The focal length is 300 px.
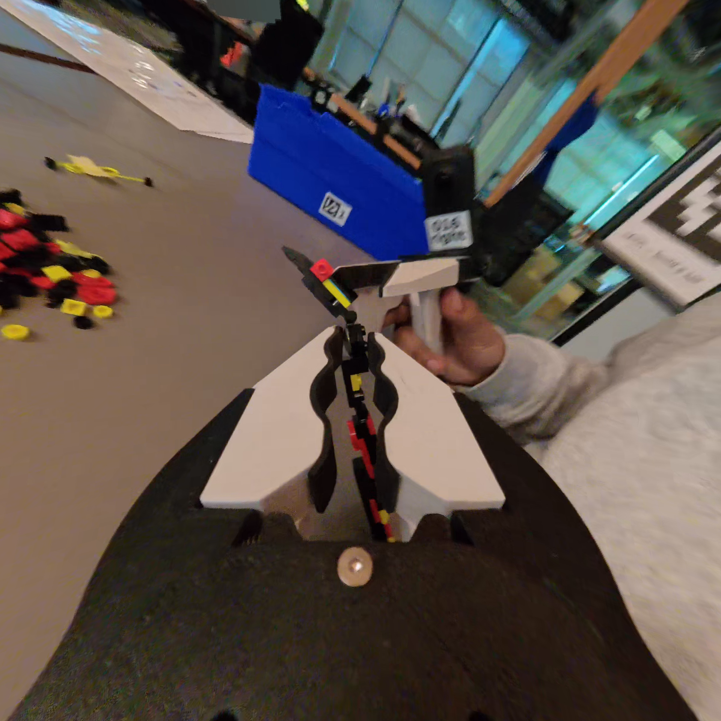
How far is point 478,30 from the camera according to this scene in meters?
4.847

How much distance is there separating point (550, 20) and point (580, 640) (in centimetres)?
626.8

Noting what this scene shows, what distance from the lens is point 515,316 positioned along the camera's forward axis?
3758mm

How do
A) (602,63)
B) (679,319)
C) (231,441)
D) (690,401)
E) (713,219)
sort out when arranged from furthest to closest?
(602,63) → (713,219) → (679,319) → (690,401) → (231,441)

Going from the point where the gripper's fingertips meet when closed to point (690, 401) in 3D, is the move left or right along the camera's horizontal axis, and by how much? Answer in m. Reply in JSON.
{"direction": "right", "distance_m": 0.213}

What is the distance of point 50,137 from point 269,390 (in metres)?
0.346

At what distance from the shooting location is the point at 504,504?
0.064 metres

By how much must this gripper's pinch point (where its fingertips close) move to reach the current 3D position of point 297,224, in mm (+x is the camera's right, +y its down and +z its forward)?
(-85, -169, 255)

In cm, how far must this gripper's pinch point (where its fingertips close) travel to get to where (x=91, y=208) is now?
23.6

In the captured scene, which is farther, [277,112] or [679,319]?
[277,112]

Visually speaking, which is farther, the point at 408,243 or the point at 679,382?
the point at 408,243

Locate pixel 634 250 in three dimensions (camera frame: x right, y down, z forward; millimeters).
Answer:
(551, -222, 610)

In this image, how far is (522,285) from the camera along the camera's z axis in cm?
415.0

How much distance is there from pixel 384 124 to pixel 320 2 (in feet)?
16.053

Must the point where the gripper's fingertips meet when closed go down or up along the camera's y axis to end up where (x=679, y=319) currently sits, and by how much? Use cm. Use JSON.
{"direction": "up", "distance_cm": 2.2}

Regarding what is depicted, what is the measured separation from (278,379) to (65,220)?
21.7 cm

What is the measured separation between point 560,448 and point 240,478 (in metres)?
0.234

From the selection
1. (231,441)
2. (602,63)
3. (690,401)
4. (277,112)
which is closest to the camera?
(231,441)

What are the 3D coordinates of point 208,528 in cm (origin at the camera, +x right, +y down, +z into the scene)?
(-3.0, 3.3, 5.9)

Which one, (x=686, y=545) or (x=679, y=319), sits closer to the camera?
(x=686, y=545)

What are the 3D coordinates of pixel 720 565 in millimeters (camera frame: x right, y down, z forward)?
(175, 100, 147)

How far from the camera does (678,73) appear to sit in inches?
108.52

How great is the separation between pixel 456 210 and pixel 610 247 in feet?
1.950

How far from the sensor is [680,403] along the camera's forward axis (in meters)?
0.198

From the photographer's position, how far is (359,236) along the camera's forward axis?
45.7 cm

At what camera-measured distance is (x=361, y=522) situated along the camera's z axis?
0.577 feet

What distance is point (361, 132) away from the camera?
1.587 metres
